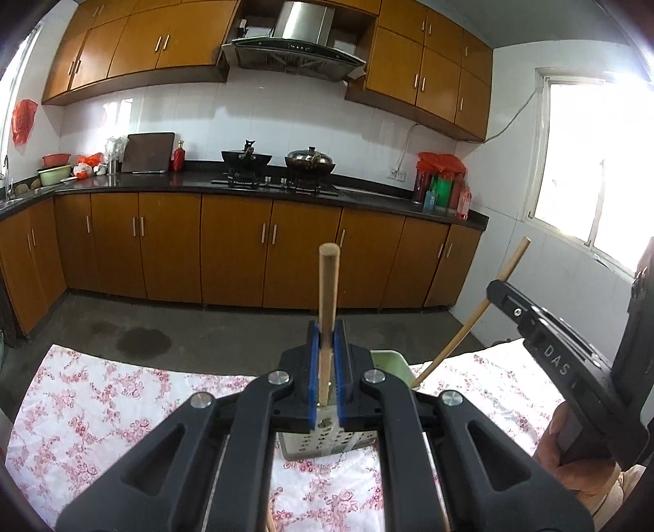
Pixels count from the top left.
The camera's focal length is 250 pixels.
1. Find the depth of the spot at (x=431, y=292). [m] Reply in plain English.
The camera is 1.78 m from the spot at (x=431, y=292).
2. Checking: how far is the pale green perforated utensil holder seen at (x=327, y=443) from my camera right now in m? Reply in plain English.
Maybe 0.24 m.
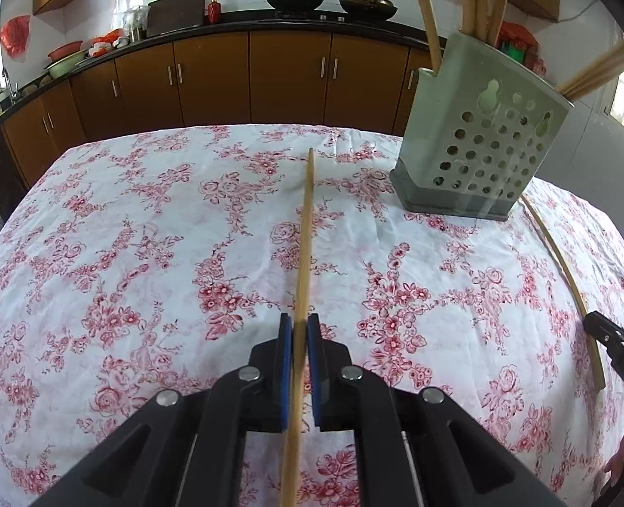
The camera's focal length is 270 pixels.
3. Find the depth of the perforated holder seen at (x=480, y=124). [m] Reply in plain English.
The camera is 0.14 m from the perforated holder seen at (x=480, y=124).
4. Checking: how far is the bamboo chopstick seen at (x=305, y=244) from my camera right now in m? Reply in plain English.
Maybe 0.16 m.
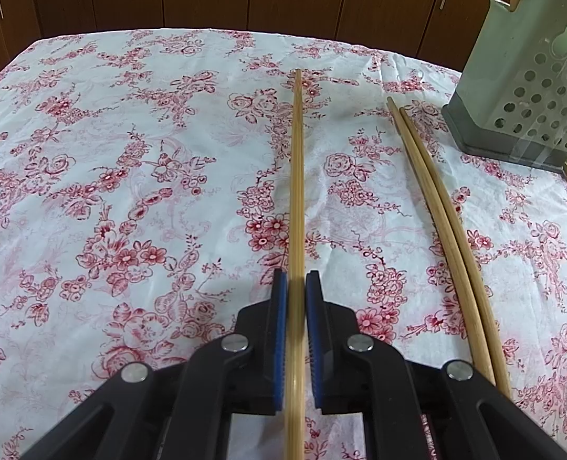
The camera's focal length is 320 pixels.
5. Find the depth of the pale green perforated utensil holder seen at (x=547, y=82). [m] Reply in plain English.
The camera is 0.14 m from the pale green perforated utensil holder seen at (x=547, y=82).
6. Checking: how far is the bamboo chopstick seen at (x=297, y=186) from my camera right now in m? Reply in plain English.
Maybe 0.16 m.
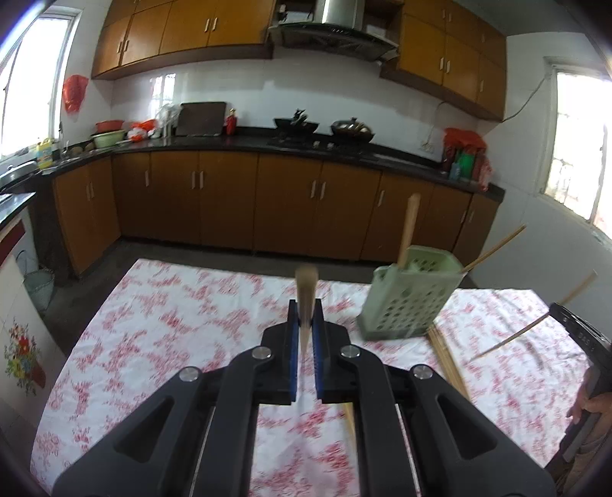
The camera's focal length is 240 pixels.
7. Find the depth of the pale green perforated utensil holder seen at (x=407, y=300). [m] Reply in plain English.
The camera is 0.30 m from the pale green perforated utensil holder seen at (x=407, y=300).
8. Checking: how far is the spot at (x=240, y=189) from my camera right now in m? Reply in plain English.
Maybe 1.38 m.
